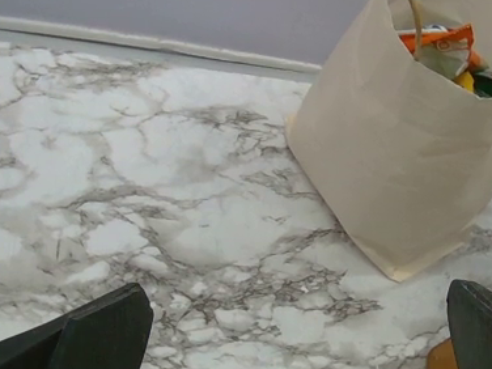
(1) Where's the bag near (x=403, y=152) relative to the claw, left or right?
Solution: Right.
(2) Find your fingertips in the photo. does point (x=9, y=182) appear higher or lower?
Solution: Higher.
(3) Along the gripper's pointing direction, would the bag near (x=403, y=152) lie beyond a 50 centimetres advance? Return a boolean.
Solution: False
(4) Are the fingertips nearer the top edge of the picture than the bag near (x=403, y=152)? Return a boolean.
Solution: False.
